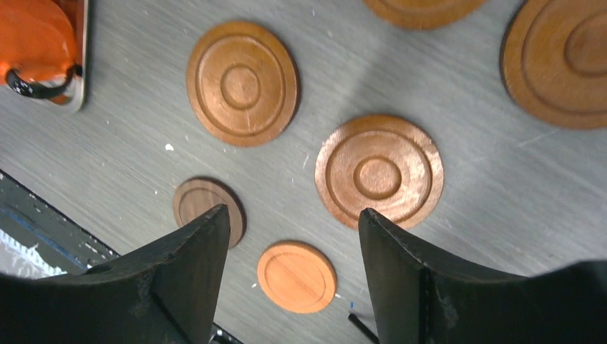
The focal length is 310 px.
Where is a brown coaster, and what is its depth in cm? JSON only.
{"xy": [241, 77], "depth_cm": 27.7}
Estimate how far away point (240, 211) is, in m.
0.328
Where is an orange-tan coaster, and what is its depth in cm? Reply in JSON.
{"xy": [295, 272], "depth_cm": 33.3}
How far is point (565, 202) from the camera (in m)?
0.240
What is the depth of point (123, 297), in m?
0.060
